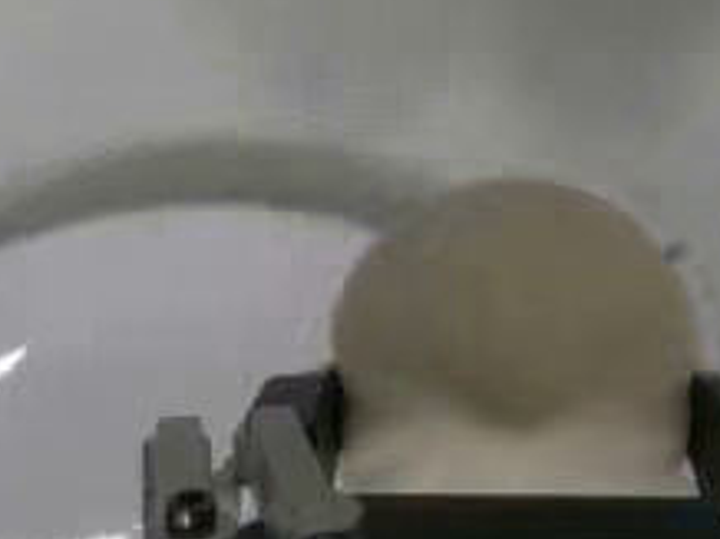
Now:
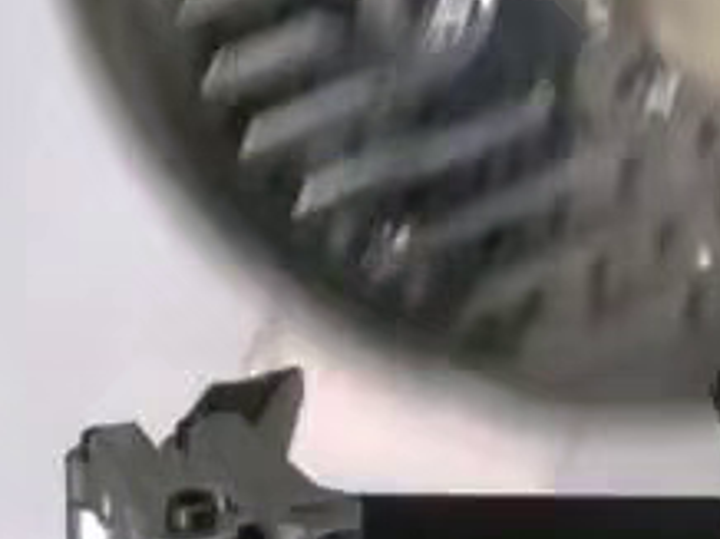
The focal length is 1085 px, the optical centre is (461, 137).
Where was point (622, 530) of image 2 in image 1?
on the gripper
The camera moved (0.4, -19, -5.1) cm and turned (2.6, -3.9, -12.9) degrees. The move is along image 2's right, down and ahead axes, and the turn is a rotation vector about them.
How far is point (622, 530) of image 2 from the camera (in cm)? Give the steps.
Same point in image 1: it moves with the camera, so can't triangulate
Depth by eye ≈ 15.7 cm
